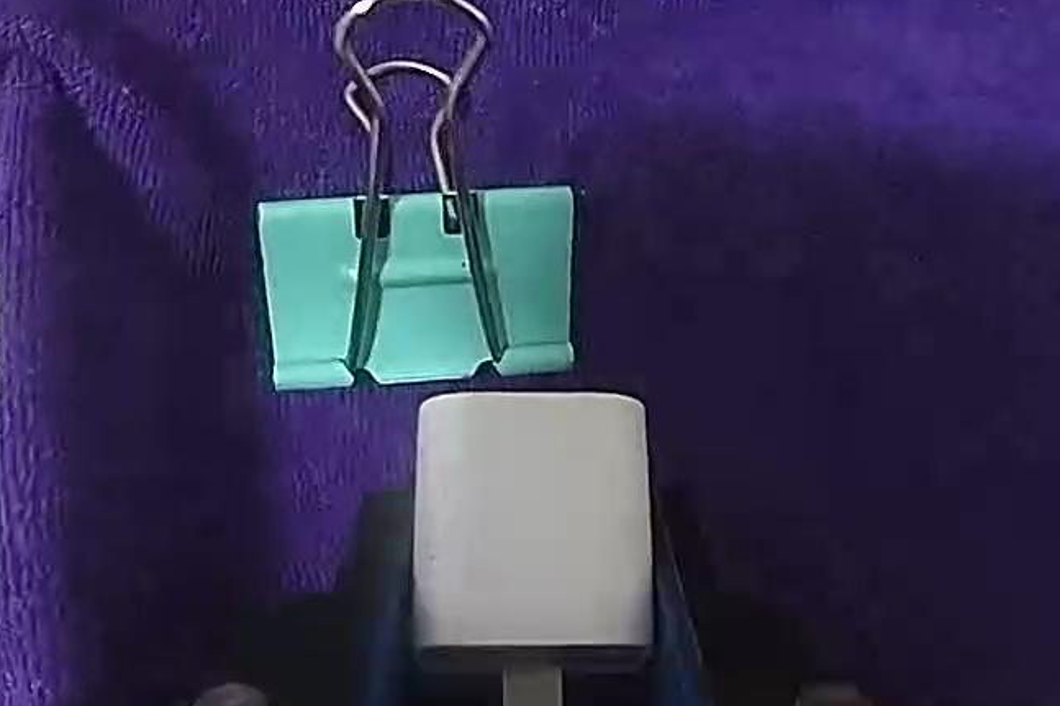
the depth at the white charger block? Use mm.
Estimated at 107 millimetres.
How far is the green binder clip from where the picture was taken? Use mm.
Close to 131 millimetres.
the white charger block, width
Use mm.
About 25 millimetres.
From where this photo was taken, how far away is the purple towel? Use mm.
It's 150 millimetres away.
